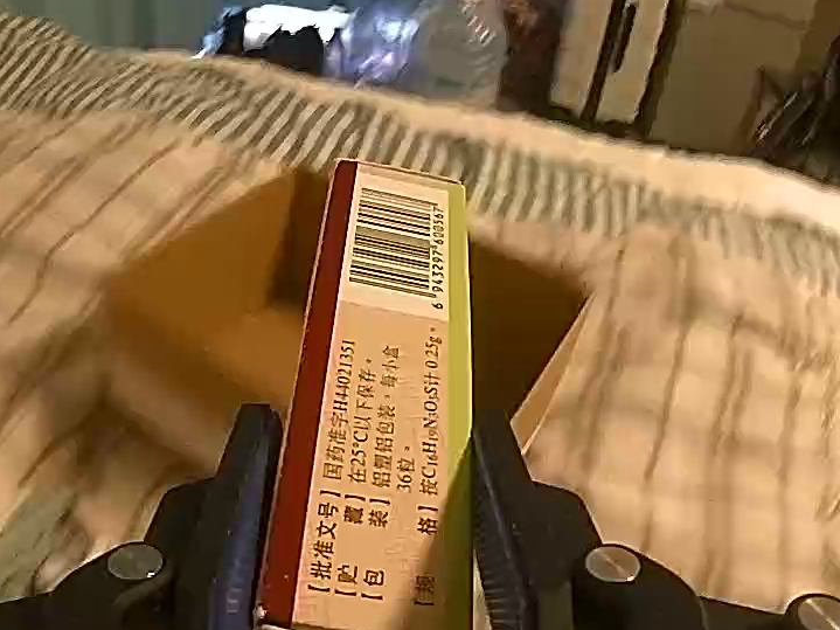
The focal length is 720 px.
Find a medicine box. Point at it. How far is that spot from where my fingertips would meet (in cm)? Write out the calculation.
Where the fingertips would meet: pixel (377, 437), depth ≈ 12.9 cm
Medicine box: pixel (384, 390), depth ≈ 10.8 cm
Ahead = object depth - fingertip depth = 10.8 - 12.9 = -2.1 cm
Right of the fingertips ≈ 0.1 cm
Down from the fingertips ≈ -1.3 cm
Total distance = sqrt(ahead^2 + right^2 + down^2) = sqrt((-2.1)^2 + 0.1^2 + (-1.3)^2) = 2.5 cm
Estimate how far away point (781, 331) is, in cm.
49.0
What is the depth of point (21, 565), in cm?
32.6
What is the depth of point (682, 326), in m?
0.490
